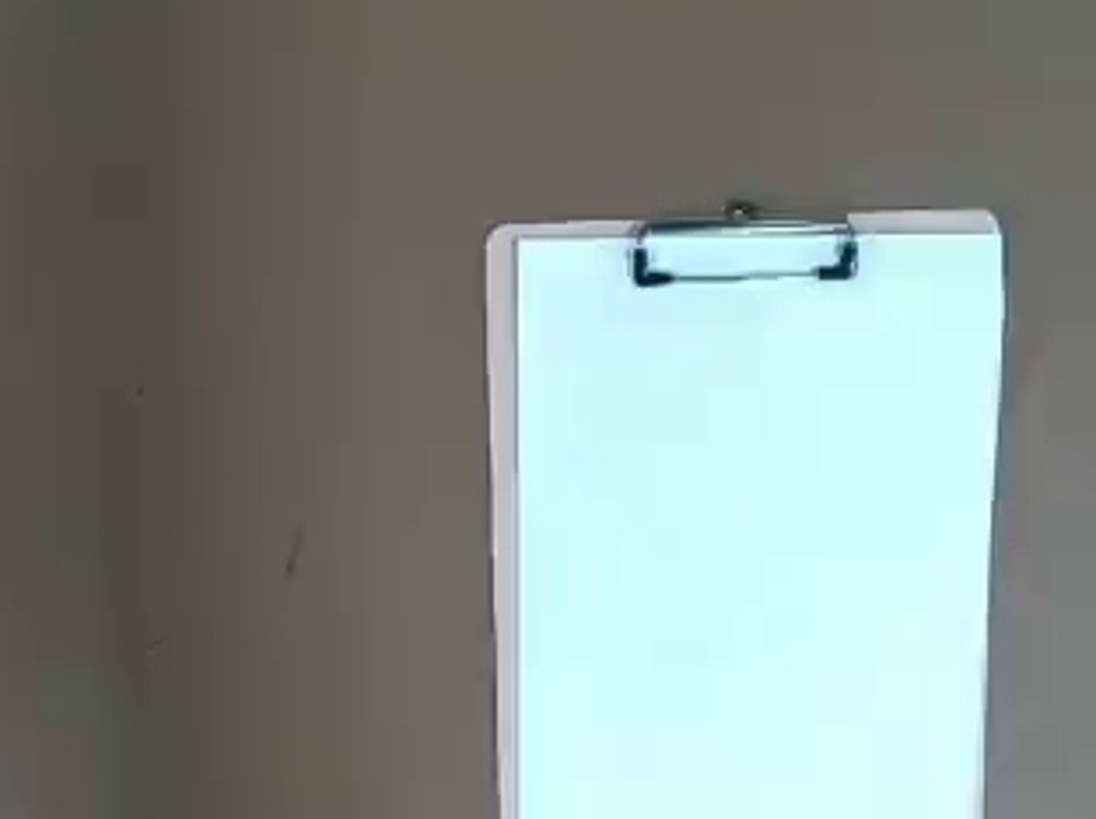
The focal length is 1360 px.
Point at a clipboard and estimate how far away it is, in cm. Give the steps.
Location: (740, 400)
Endpoints: (491, 558), (988, 551)
Apparent size = sqrt((988 - 491)^2 + (558 - 551)^2) = 497 px
Real size: about 22.3 cm
Distance from the camera = focal length * real size / apparent size = 1360 * 22.3 / 497 = 61.0 cm
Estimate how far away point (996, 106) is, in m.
0.577
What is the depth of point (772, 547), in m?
0.606
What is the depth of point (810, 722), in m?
0.618
